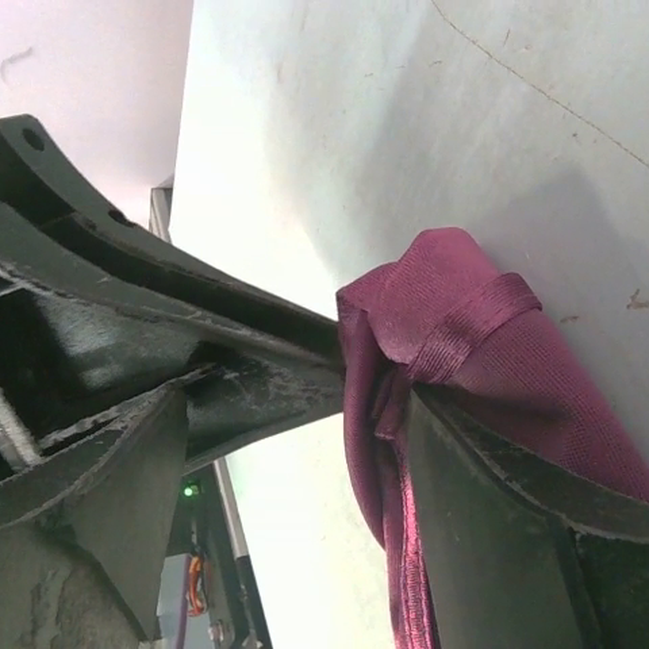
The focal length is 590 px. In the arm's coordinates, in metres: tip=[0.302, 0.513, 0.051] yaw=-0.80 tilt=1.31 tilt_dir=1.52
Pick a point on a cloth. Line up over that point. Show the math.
Cloth: at (442, 323)
Going straight down, the gripper lands at: (296, 390)
Offset right in the image ≈ 0.041 m
Offset up in the image ≈ 0.020 m
Image right, in the arm's axes = (cos(yaw), sin(yaw)) = (cos(-0.80), sin(-0.80)) = (0.697, -0.717)
Image up, in the arm's axes = (-sin(yaw), cos(yaw)) = (0.717, 0.697)
Move = offset right × image right + offset up × image up = 0.041 × (0.697, -0.717) + 0.020 × (0.717, 0.697) = (0.043, -0.015) m
Target = tip + move = (0.302, 0.513) + (0.043, -0.015) = (0.345, 0.498) m
Distance to move = √(0.043² + (-0.015)²) = 0.046 m
Lined up already (within 0.02 m)? 0.046 ≥ 0.02, so no
